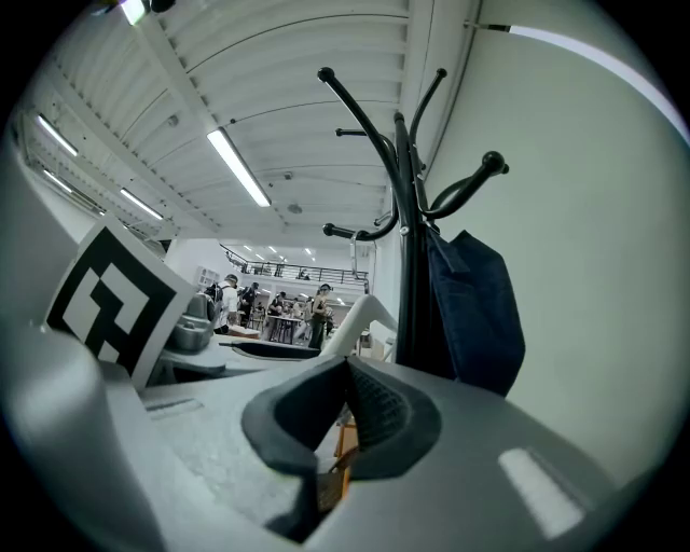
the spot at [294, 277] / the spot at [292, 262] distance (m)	0.42
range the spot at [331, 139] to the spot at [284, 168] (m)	0.76
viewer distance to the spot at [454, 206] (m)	0.15
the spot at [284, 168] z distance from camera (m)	1.81
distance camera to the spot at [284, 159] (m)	1.67
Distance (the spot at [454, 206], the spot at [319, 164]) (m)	2.09
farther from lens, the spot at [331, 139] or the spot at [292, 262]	spot at [292, 262]
